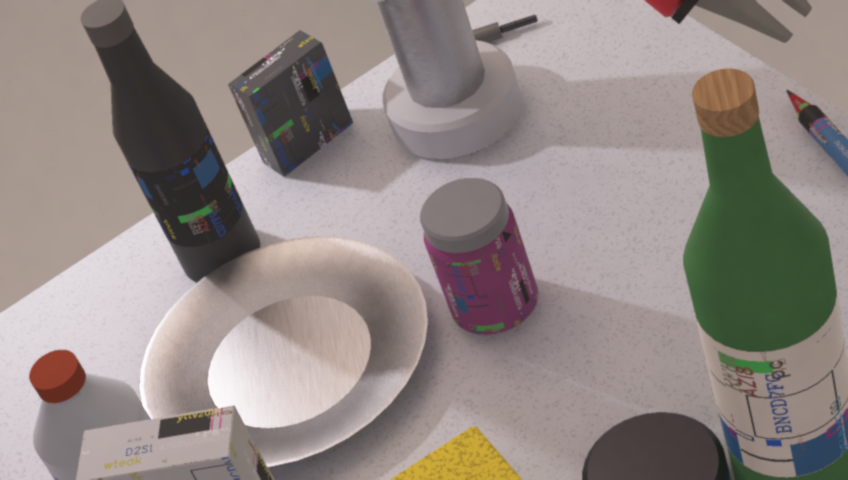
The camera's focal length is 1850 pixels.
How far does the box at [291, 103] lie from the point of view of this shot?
1.36 m
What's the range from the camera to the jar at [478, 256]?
1.17 m
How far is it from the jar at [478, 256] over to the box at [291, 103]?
0.26 m
